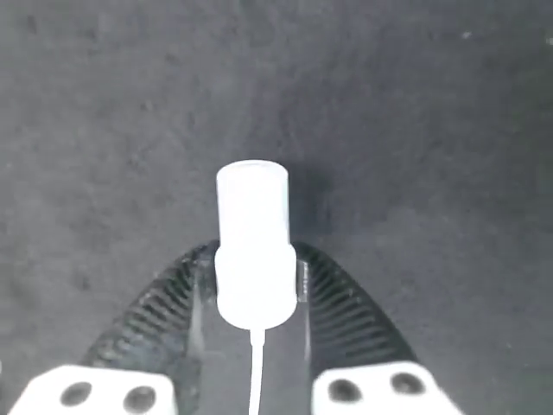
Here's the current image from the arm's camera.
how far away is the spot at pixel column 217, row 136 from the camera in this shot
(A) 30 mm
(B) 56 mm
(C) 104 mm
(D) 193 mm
C
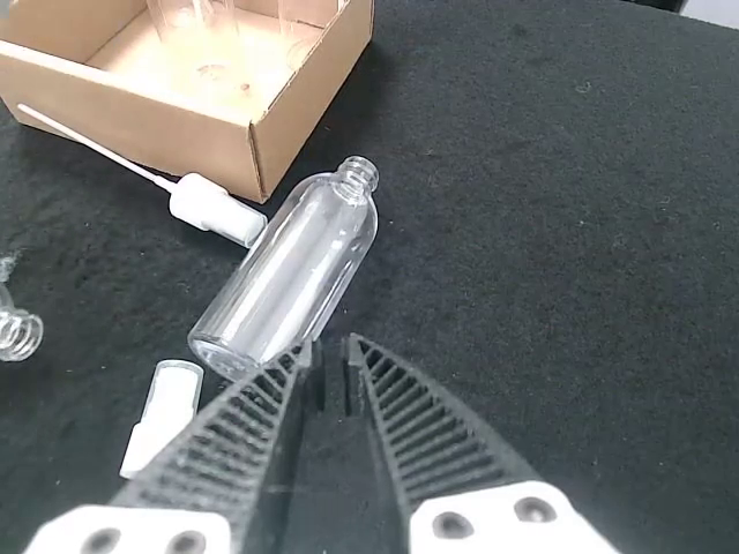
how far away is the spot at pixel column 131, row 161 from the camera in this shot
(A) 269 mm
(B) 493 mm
A
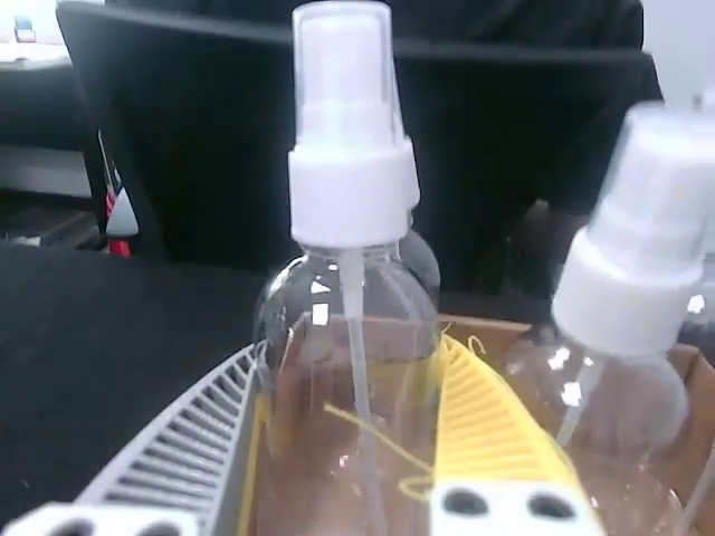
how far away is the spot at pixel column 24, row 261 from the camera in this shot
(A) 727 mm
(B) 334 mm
B
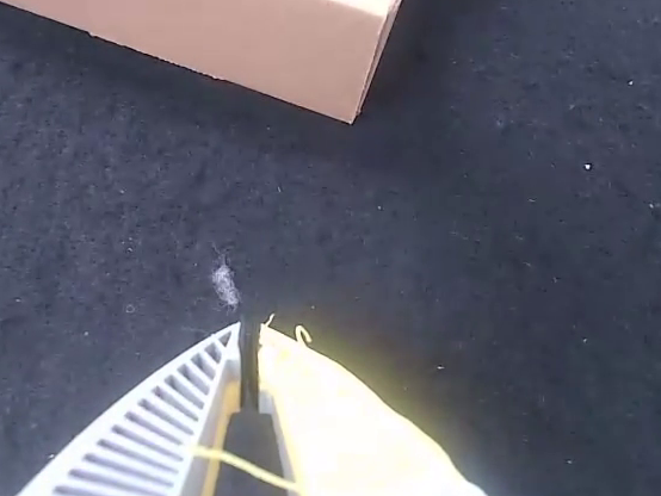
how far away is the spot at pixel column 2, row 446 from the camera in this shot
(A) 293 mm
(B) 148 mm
B
